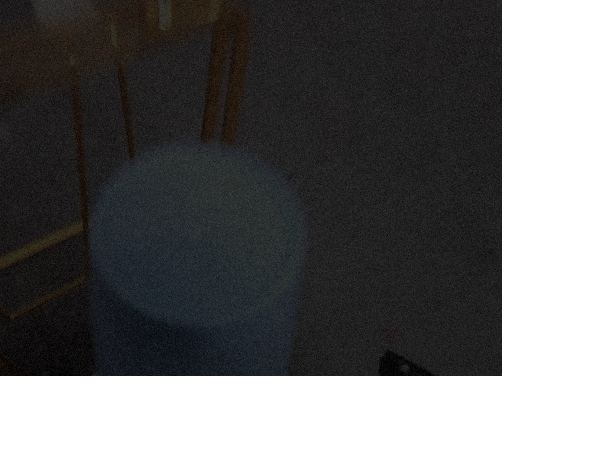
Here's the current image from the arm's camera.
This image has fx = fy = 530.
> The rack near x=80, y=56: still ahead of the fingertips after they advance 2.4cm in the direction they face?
yes
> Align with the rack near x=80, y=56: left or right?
left
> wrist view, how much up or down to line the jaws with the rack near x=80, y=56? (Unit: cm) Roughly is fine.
up: 7
